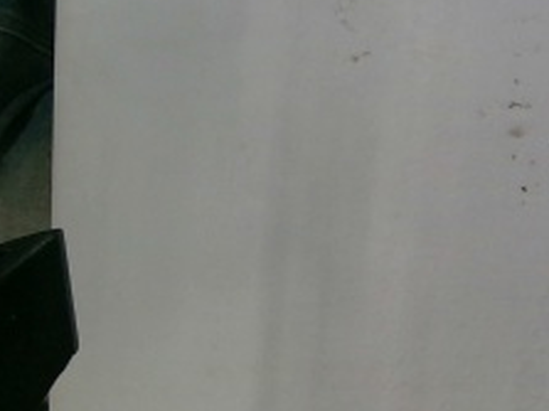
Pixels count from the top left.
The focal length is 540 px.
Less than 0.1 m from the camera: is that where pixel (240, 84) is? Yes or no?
no
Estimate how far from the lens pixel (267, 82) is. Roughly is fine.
Pixel (267, 82) sits about 0.21 m away.
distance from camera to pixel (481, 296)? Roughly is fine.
Pixel (481, 296) sits about 0.21 m away.
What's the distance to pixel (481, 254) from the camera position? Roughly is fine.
0.21 m from the camera.
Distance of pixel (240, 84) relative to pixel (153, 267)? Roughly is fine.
Roughly 0.08 m.
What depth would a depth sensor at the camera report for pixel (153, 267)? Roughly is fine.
About 0.21 m from the camera.
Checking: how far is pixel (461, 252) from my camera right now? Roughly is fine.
The camera is 0.21 m from pixel (461, 252).
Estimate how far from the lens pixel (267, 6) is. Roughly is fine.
Estimated at 0.21 m.
